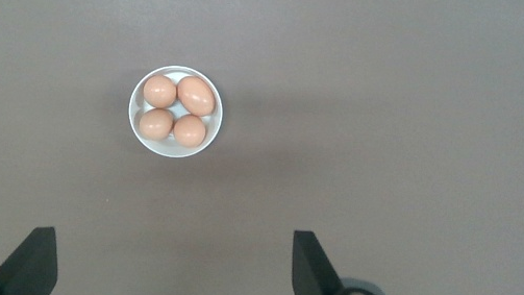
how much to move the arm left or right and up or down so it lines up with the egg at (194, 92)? 0.001 m to the right, 0.021 m up
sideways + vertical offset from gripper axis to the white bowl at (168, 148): 0.034 m to the left, 0.055 m down
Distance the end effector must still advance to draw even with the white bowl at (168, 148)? 0.361 m
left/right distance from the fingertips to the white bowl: 0.034 m to the left
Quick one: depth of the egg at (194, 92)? 0.511 m
